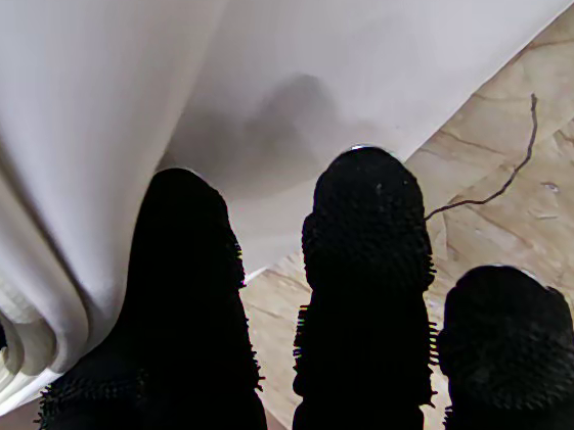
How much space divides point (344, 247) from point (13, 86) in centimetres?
6.2

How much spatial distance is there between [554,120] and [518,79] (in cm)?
1.5

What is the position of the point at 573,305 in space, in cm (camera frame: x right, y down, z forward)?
(9.1, 2.9, 19.0)

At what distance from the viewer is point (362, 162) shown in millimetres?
109

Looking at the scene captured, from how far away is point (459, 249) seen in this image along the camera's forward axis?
8.28 inches

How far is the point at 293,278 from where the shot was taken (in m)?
0.31

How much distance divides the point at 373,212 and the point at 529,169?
0.09 m

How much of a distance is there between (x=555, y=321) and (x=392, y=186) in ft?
0.12

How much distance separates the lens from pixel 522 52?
154mm

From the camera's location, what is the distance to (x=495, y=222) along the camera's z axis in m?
0.19

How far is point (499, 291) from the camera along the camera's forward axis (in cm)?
10.5

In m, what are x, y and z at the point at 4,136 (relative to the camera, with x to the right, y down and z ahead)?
(-0.040, -0.011, 0.076)

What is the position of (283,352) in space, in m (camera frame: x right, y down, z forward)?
(-0.003, 0.093, 0.378)

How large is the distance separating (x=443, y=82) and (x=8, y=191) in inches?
4.85

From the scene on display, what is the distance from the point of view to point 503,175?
0.589 feet

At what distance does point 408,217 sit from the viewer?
0.11 metres

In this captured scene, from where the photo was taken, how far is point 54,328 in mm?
90
